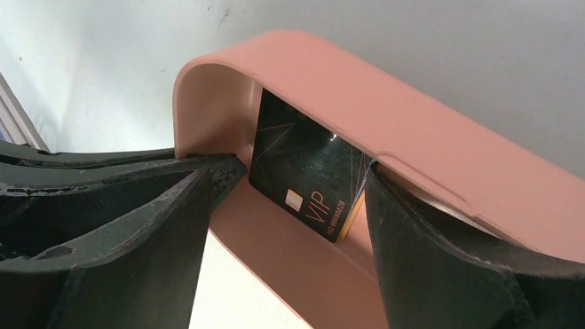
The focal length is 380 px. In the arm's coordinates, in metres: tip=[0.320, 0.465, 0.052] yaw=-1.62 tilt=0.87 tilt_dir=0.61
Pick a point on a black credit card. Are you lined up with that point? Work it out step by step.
Black credit card: pixel (308, 173)
Spot straight below the gripper: (309, 166)
Gap right in the picture ~ -0.001 m
Gap up in the picture ~ -0.003 m
Picture right, in the arm's axes = (cos(yaw), sin(yaw)) = (cos(-1.62), sin(-1.62)) = (-0.049, -0.999)
Picture up, in the arm's axes = (-sin(yaw), cos(yaw)) = (0.999, -0.049)
Move = gap right * picture right + gap up * picture up = -0.001 * (-0.049, -0.999) + (-0.003) * (0.999, -0.049) = (-0.003, 0.001) m
New position = tip + move = (0.320, 0.465) + (-0.003, 0.001) = (0.317, 0.466) m
Distance to move = sqrt((-0.003)**2 + 0.001**2) = 0.003 m
Lined up (within 0.02 m)? 0.003 < 0.02, so yes
